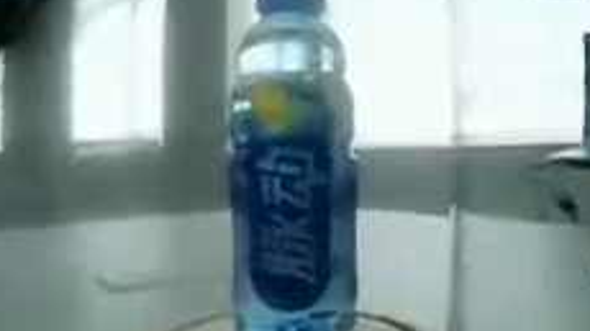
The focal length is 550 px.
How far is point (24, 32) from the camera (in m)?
4.358
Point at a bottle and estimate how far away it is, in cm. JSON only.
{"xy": [288, 98], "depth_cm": 27.7}
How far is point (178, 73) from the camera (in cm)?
266.5
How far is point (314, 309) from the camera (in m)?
0.298
